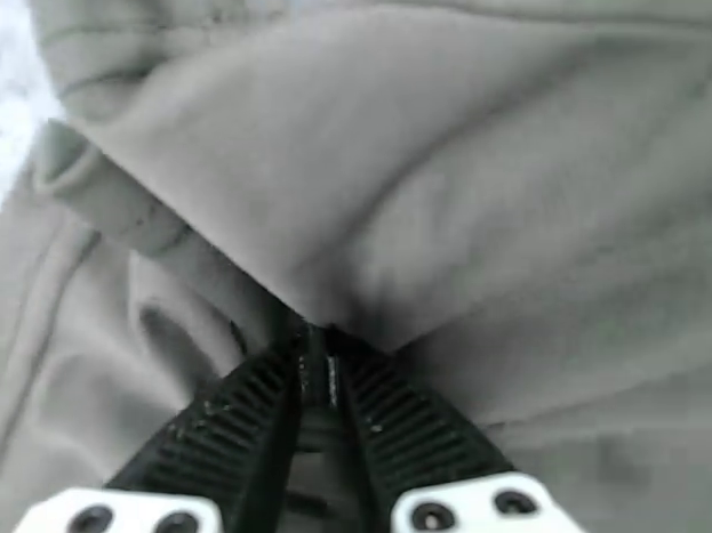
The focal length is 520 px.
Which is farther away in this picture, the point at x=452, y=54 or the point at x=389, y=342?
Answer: The more distant is the point at x=389, y=342.
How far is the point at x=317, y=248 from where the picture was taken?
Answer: Approximately 14.2 cm.
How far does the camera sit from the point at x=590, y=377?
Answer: I'd say 14.8 cm.
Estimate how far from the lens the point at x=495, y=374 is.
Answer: 15.1 cm or so.
